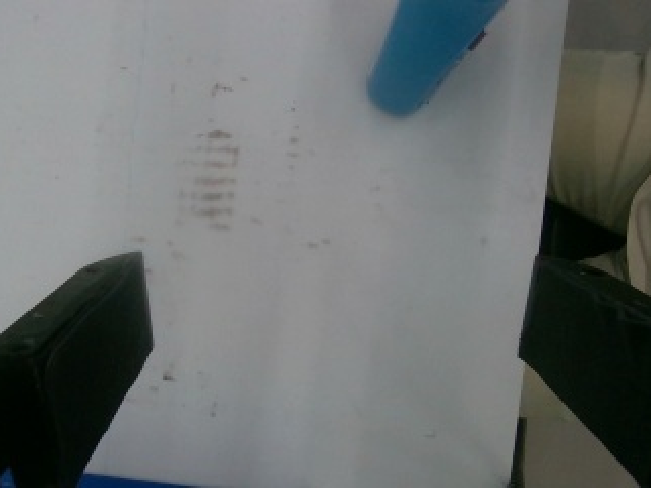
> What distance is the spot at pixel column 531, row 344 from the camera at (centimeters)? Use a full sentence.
Relative to the camera, the spot at pixel column 531, row 344 sits at a depth of 9.3 cm.
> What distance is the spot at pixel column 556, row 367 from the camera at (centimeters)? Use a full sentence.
Relative to the camera, the spot at pixel column 556, row 367 sits at a depth of 8.6 cm.
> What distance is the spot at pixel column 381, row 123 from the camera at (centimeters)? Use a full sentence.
Relative to the camera, the spot at pixel column 381, row 123 sits at a depth of 32.4 cm.
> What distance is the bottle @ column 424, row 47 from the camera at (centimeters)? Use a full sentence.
Relative to the camera, the bottle @ column 424, row 47 sits at a depth of 22.3 cm.
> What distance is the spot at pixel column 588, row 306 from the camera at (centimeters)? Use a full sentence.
Relative to the camera, the spot at pixel column 588, row 306 sits at a depth of 7.8 cm.
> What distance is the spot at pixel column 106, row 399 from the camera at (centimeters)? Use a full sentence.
Relative to the camera, the spot at pixel column 106, row 399 sits at a depth of 7.5 cm.
